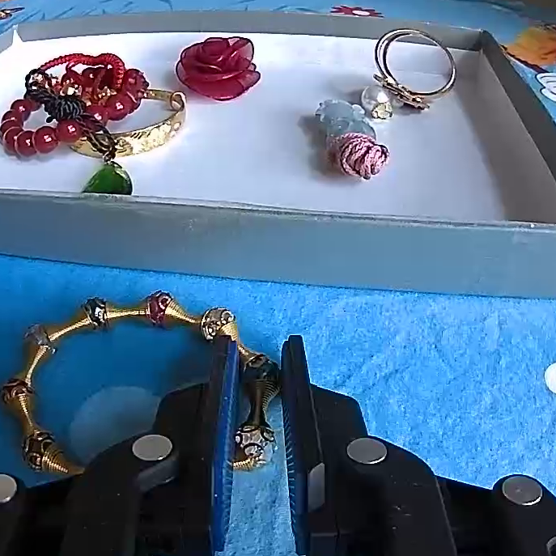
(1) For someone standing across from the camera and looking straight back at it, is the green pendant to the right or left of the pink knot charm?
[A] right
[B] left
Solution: [A]
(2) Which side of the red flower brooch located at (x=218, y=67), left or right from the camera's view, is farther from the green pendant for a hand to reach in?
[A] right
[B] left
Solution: [A]
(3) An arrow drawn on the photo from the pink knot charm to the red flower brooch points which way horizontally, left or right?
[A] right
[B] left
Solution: [B]
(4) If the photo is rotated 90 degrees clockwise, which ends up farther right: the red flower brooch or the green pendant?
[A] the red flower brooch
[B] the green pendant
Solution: [A]
